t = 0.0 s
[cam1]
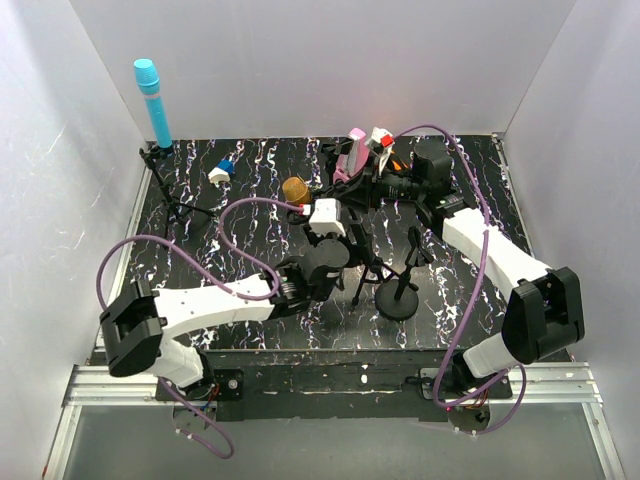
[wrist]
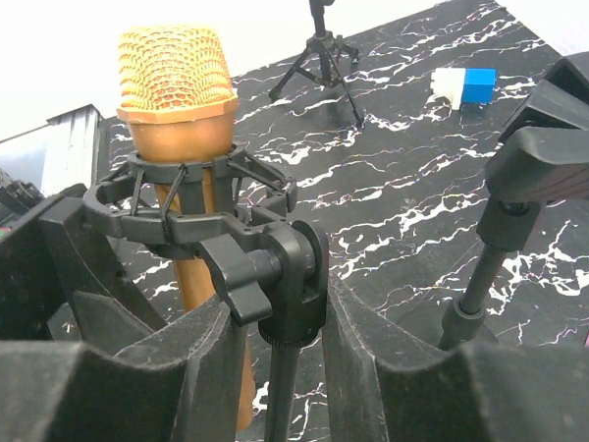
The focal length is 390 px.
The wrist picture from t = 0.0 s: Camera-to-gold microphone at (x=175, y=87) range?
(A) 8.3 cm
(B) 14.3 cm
B
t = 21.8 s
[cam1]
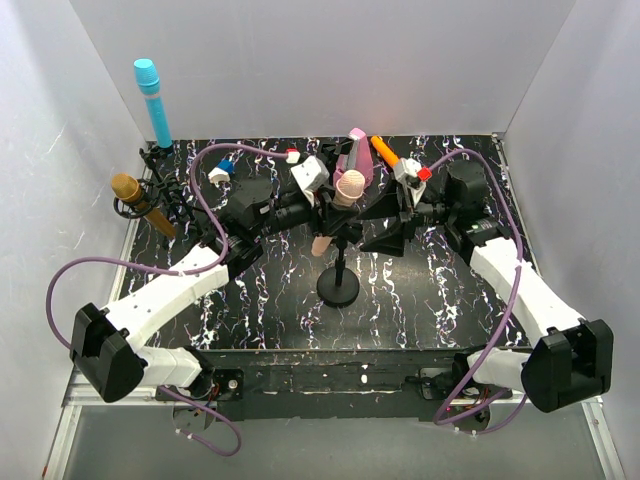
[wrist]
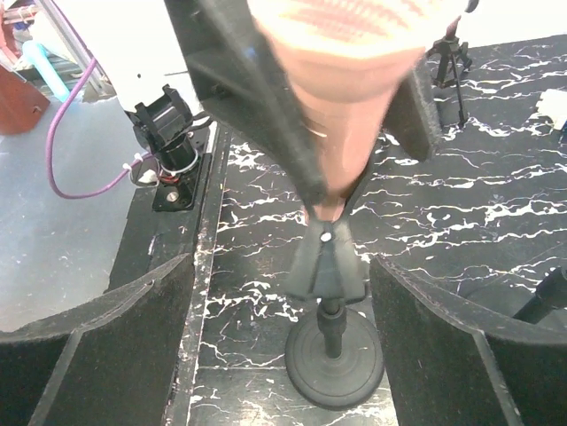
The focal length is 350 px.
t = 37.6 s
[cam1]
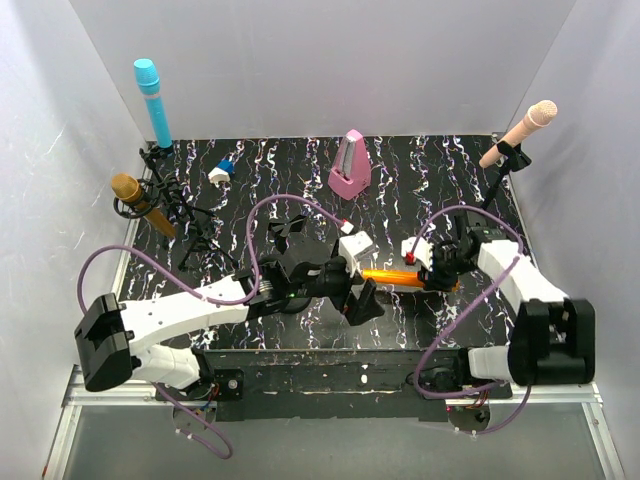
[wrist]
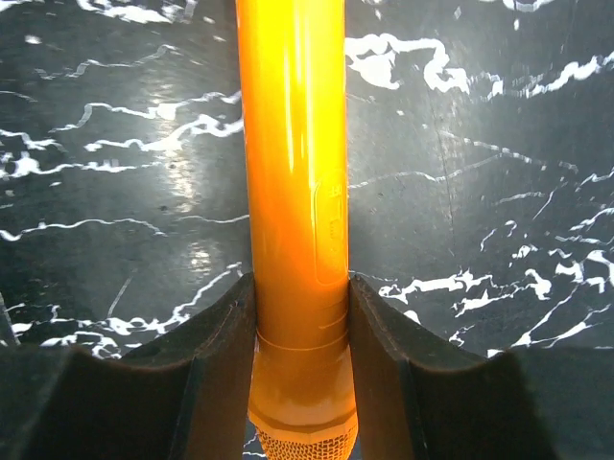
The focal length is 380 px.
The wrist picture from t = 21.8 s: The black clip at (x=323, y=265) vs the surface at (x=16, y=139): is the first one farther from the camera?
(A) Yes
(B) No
B
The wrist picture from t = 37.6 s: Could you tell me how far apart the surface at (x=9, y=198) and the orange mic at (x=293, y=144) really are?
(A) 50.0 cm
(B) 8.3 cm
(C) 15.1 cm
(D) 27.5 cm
C
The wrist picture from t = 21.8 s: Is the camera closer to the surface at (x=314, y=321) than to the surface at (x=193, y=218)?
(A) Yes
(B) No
A
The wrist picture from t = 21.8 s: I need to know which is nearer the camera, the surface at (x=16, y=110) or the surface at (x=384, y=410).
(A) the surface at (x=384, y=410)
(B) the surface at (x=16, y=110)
A
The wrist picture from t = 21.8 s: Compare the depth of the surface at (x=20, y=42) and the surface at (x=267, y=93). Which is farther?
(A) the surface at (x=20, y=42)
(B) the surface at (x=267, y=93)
A
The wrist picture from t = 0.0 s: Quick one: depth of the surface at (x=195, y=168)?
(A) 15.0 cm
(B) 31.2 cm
A
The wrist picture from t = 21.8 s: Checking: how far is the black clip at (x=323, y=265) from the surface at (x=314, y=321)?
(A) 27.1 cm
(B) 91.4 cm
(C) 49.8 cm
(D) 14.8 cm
A
